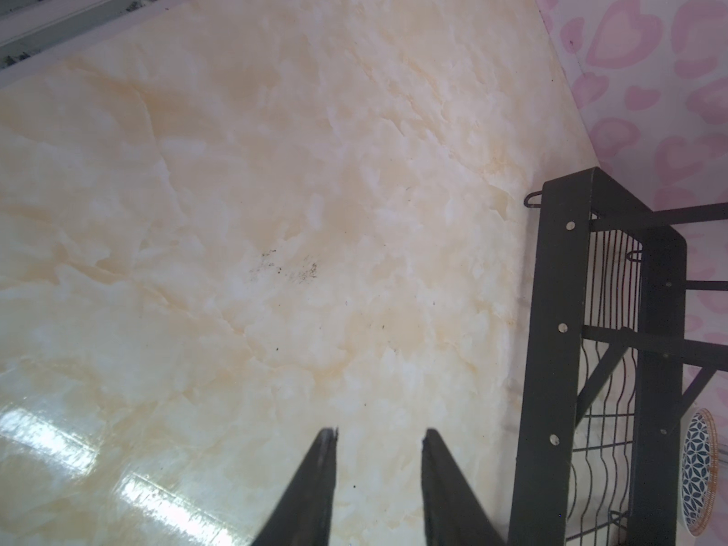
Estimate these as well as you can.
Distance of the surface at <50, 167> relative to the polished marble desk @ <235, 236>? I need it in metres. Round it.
Approx. 0.09 m.
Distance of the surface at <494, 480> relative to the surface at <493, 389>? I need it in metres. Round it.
Approx. 0.09 m.
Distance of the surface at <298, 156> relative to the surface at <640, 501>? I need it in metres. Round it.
Approx. 0.59 m.
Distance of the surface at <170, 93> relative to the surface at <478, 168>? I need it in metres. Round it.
Approx. 0.27 m.
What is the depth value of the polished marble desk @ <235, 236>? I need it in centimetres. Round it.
Approx. 20 cm.
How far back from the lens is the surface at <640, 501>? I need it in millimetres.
Approx. 399 mm.
